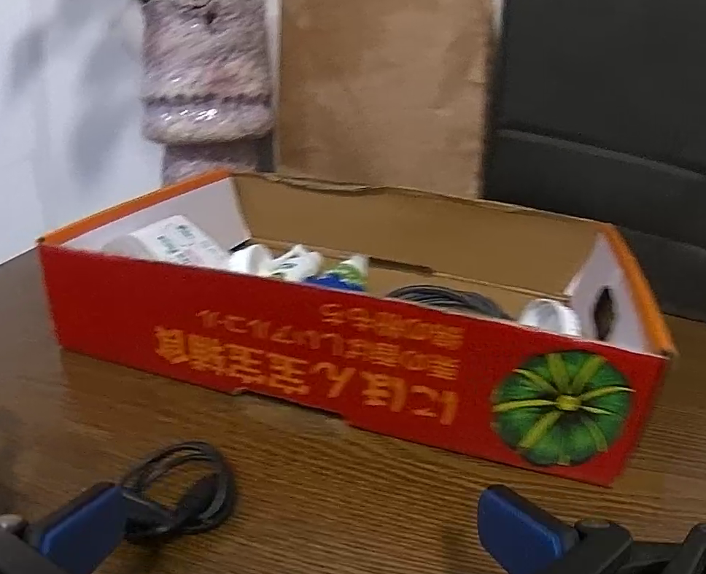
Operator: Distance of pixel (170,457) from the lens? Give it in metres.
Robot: 0.221 m, roughly.
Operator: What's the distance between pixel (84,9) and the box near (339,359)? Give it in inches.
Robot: ~25.3 in
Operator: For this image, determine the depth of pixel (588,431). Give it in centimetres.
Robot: Approximately 21.3 cm.
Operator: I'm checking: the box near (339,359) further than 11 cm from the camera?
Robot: Yes
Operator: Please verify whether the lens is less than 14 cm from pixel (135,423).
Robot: No
